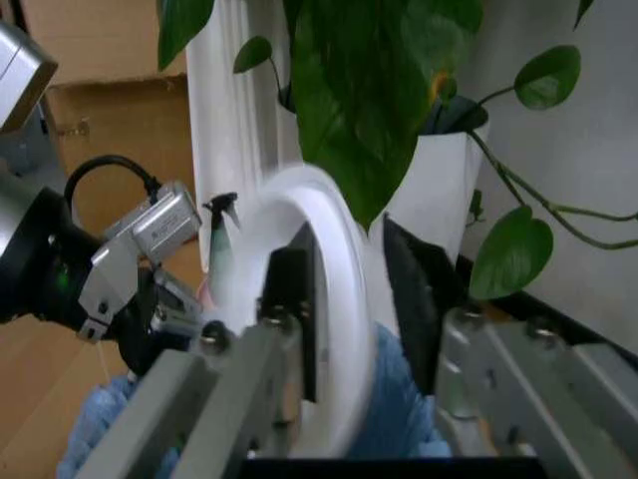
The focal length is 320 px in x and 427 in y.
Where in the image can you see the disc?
[333,299]

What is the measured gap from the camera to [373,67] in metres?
0.307

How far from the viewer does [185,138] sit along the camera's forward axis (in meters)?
0.960

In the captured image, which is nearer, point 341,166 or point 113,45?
point 341,166

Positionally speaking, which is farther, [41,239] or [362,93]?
[362,93]

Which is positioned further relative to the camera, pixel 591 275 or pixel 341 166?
pixel 591 275

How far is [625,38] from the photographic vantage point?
596mm

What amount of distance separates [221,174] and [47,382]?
509 mm

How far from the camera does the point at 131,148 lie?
880mm

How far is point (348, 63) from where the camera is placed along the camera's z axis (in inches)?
13.22

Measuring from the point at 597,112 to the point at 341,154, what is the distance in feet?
2.020

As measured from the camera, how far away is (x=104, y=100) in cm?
81.1

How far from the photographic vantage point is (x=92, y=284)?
214mm

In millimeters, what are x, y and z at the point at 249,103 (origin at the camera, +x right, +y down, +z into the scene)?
(-153, -246, 764)

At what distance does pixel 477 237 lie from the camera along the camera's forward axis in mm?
899

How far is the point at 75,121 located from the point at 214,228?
0.396 metres

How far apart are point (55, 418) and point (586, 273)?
3.726 ft

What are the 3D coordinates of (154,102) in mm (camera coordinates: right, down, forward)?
(-438, -286, 880)
